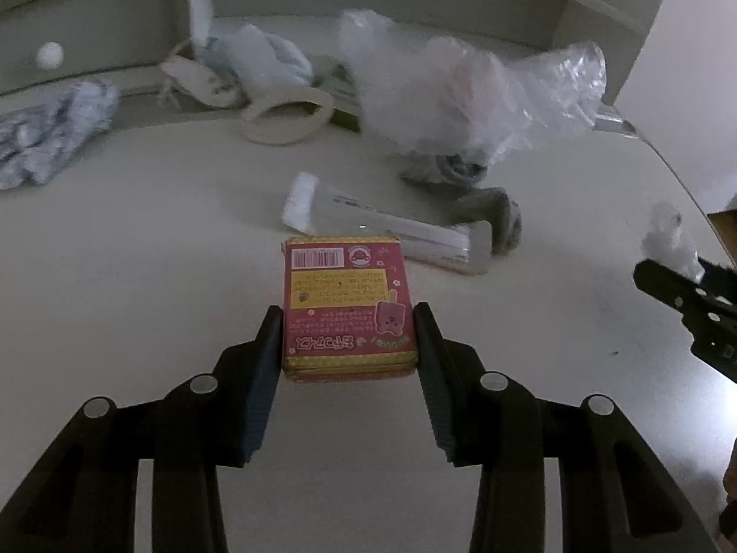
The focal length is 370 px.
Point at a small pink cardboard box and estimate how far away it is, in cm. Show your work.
Location: (346, 308)
Endpoints: (283, 308), (411, 308)
Span in pixels = 411 - 283 = 128 px
True span ≈ 4.0 cm
Distance = focal length × true span / span in pixels = 370 × 4.0 / 128 = 11.6 cm
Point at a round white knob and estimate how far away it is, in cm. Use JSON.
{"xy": [48, 56], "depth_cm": 18.3}
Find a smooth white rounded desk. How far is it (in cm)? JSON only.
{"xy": [74, 314], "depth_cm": 13.0}
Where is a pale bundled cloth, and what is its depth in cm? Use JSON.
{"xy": [260, 59], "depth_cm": 19.1}
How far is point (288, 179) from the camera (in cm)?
19.1
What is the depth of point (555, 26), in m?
0.377
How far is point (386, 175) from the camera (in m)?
0.202
